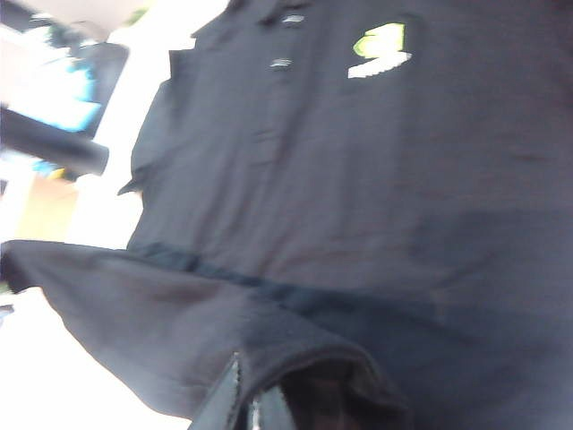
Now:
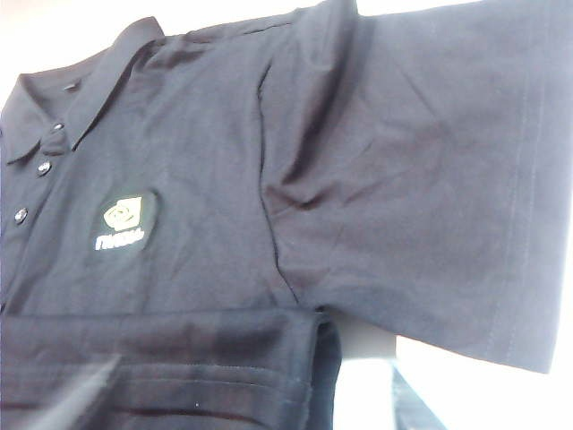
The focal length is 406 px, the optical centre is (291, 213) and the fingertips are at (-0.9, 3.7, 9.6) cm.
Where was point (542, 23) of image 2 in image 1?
out of view
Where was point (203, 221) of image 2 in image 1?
[470, 30]
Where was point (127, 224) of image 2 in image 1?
[381, 50]
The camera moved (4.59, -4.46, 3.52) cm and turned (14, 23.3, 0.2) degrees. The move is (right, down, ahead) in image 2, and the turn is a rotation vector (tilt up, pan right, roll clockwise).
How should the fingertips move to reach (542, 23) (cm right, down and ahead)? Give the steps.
Match in image 1: out of view, so can't triangulate
Depth by eye ≈ 19.1 cm
Right of the camera = (x − centre x) × depth ÷ focal length = (542 − 291) × 19.1 ÷ 406 = 11.8 cm
Down from the camera = (y − centre y) × depth ÷ focal length = (23 − 213) × 19.1 ÷ 406 = -8.9 cm
From the fingertips = (right, down, depth) − fingertips = (11.8, -8.9, 19.1) − (-0.9, 3.7, 9.6) = (12.7, -12.6, 9.5) cm
If I closed now, would that point be between the fingertips? no
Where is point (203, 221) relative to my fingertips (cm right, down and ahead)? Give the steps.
Match in image 1: (470, 30)
Lens distortion: small
Corrected for the turn = (470, 30) rotated by (-14, -23.3, -0.2) degrees = (288, 150)
Parallax in x = 288 − 203 = 85 px
Pixels from centre = 288 − 291 = -3 px
Depth = (focal length × move right − pixels from centre × move ahead) ÷ parallax = (406 × 4.59 − (-3) × 3.52) ÷ 85 = (1863.54 − (-10.56)) ÷ 85 = 1874.1 ÷ 85 = 22.0 cm
Right of the camera = (x − centre x) × depth ÷ focal length = (203 − 291) × 22.0 ÷ 406 = -4.8 cm
Down from the camera = (y − centre y) × depth ÷ focal length = (221 − 213) × 22.0 ÷ 406 = 0.4 cm
From the fingertips = (right, down, depth) − fingertips = (-4.8, 0.4, 22.0) − (-0.9, 3.7, 9.6) = (-3.9, -3.3, 12.4) cm
If I closed now, would that point be between the fingertips? no
